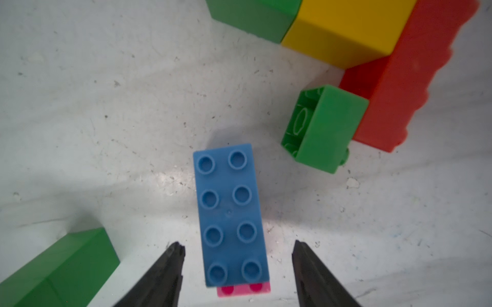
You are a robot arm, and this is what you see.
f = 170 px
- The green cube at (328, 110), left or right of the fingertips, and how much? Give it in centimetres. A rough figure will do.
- right: 4 cm
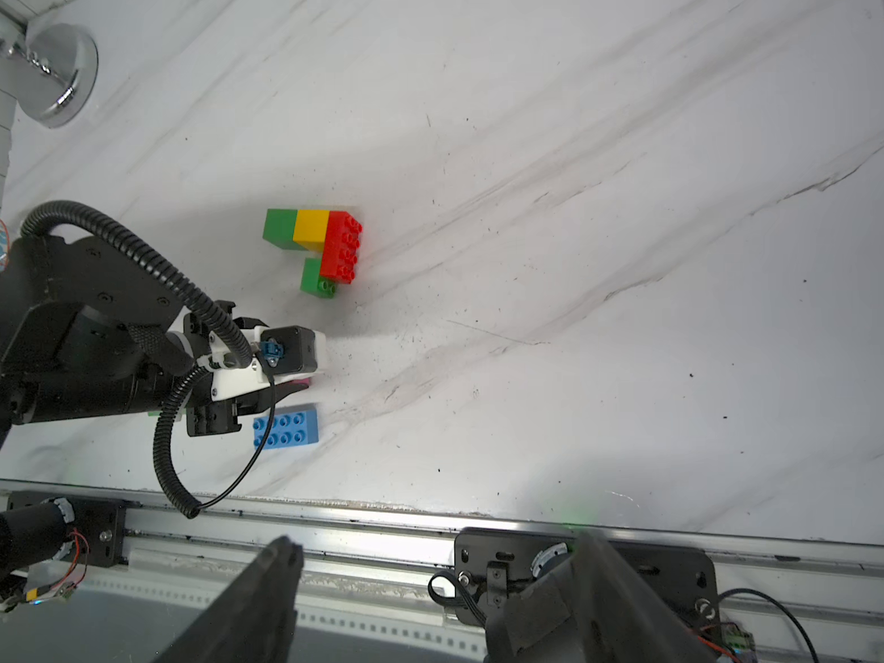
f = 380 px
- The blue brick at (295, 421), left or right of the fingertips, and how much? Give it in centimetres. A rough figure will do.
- left: 14 cm
